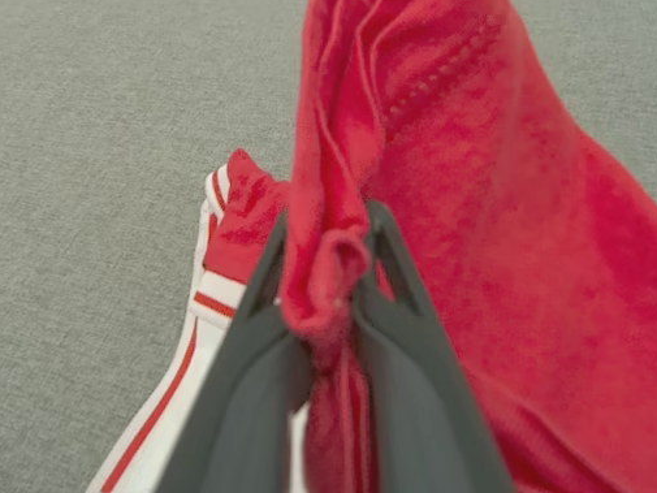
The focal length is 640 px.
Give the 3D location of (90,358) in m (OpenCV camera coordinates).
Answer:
(-0.091, 0.043, 0.250)

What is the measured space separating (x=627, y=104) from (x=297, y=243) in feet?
0.827

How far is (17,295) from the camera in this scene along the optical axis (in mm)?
273

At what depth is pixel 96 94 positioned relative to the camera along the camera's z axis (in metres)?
0.346

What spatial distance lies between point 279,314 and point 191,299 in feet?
0.562

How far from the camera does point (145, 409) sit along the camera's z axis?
0.232 meters

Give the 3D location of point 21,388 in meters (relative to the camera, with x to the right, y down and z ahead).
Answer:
(-0.117, 0.054, 0.248)

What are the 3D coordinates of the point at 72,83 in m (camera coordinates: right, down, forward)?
(-0.147, -0.093, 0.357)

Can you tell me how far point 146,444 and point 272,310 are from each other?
0.155 m

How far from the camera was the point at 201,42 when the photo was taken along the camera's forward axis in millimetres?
366

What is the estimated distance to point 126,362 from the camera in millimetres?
246

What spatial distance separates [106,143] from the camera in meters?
0.320

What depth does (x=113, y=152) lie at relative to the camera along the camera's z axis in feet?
1.035

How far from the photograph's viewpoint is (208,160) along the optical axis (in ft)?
0.989

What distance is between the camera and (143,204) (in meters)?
0.291
